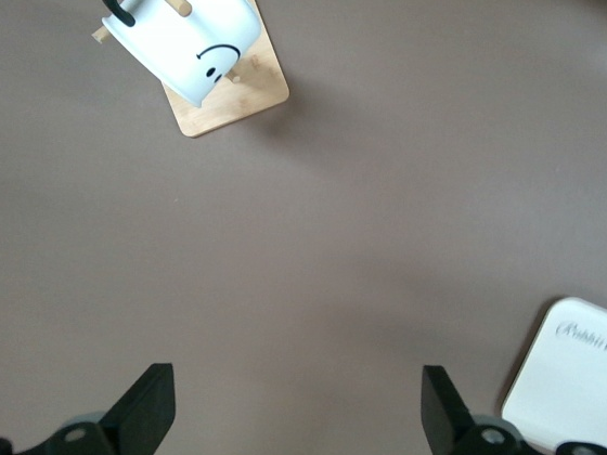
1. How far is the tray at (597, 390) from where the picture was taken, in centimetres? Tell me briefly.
The range from the camera to the tray at (597, 390) is 60.1 centimeters.
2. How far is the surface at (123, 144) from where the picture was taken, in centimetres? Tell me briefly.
The range from the camera to the surface at (123, 144) is 60.7 centimeters.
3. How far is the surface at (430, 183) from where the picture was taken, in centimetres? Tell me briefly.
The range from the camera to the surface at (430, 183) is 59.1 centimeters.
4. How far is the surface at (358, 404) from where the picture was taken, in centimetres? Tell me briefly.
The range from the camera to the surface at (358, 404) is 62.3 centimeters.
